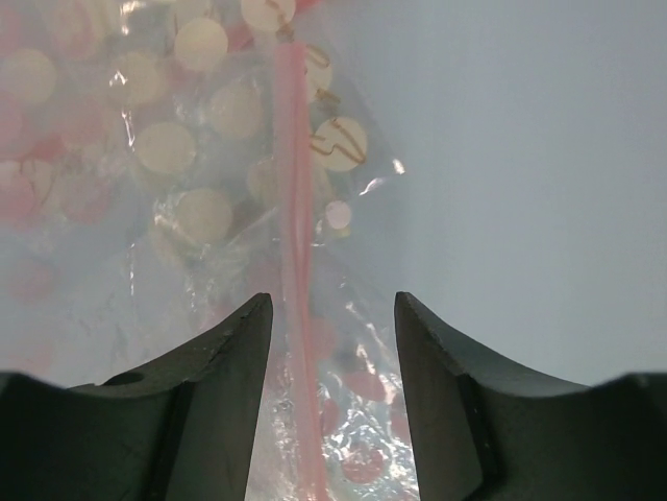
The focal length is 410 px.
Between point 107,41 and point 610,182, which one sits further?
point 610,182

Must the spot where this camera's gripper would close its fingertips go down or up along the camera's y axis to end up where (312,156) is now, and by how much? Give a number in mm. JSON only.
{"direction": "up", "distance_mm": 69}

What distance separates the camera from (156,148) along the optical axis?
0.221 m

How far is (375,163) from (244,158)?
0.243 feet

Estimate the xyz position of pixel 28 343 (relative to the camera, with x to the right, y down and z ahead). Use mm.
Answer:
(-167, 54, 222)

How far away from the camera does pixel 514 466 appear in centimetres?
5.9

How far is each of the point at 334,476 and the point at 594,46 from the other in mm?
299

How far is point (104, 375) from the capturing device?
22.5cm

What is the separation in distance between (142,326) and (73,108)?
0.399ft

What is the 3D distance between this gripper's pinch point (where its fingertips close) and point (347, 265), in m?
0.089

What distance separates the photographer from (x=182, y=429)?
2.61 inches

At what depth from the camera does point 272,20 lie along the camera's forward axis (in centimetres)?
22.5

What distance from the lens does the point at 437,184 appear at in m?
0.241

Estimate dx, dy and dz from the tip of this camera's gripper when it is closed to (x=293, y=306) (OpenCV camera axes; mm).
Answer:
(-22, 16, 84)

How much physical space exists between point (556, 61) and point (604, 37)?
3.4 centimetres

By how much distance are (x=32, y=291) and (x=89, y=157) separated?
0.261ft

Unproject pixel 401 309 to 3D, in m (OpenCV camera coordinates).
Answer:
(0.023, 0.022, 0.142)

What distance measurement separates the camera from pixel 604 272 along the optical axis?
249 millimetres

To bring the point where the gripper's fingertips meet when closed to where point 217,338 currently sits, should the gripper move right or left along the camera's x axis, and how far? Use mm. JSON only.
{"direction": "left", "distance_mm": 27}

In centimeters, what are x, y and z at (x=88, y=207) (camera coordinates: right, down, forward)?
(-13.3, -2.1, 22.1)

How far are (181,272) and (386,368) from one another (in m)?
0.129

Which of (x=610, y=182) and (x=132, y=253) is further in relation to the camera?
(x=610, y=182)

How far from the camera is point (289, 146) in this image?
23.1 centimetres

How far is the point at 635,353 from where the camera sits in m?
0.252
